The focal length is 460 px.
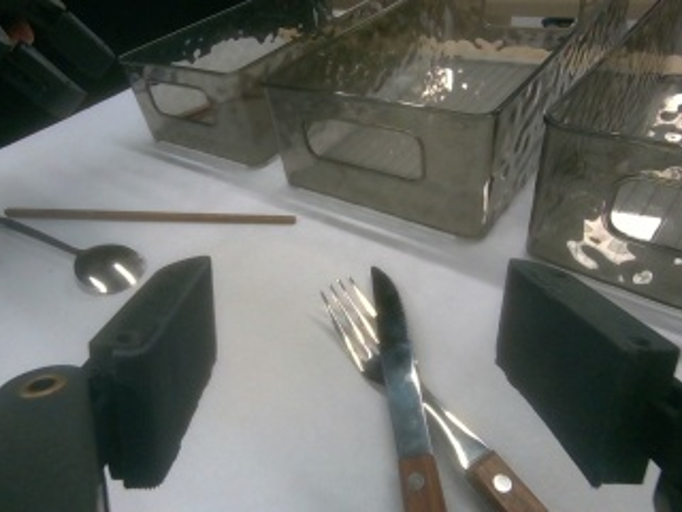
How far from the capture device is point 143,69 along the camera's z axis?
14.64 inches

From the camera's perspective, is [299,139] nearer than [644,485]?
No

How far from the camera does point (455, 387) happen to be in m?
0.200

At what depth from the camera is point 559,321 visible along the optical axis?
0.086m

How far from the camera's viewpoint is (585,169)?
199 mm

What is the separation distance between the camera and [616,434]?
75 millimetres

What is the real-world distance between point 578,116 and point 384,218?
4.58 inches

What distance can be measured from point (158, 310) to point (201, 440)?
143 millimetres

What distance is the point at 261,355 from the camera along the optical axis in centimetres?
22.6

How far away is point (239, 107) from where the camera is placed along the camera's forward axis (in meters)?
0.331

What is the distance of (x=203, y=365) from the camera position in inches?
3.51

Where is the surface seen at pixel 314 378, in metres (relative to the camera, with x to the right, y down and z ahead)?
(-0.012, 0.056, 0.212)

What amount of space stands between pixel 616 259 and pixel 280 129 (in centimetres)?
20.6

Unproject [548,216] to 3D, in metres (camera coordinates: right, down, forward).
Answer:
(0.099, -0.019, 0.226)

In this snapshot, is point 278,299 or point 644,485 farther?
point 278,299

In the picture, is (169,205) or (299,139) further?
(169,205)

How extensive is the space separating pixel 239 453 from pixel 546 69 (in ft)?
0.793

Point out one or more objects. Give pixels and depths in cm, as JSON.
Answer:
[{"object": "wooden-handled knife", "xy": [397, 363], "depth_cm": 20.2}, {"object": "fork", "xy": [348, 310], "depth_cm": 24.1}]
